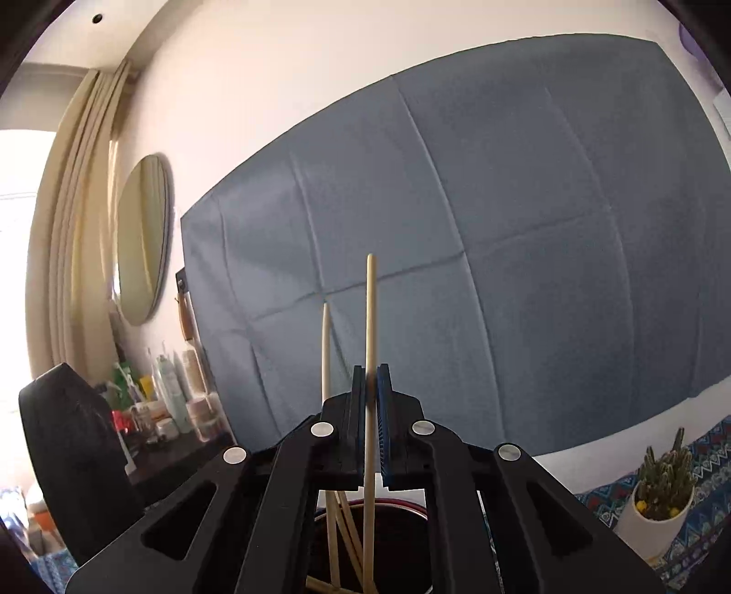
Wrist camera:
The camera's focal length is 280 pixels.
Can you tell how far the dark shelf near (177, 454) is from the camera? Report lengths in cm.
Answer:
I'd say 46.9cm.
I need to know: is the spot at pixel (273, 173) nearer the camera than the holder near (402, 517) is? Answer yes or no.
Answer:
no
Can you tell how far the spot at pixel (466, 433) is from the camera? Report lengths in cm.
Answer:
34.5cm.
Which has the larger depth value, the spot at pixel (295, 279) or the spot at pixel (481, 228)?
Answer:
The spot at pixel (295, 279) is farther.
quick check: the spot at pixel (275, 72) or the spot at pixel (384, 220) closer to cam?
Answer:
The spot at pixel (384, 220) is in front.
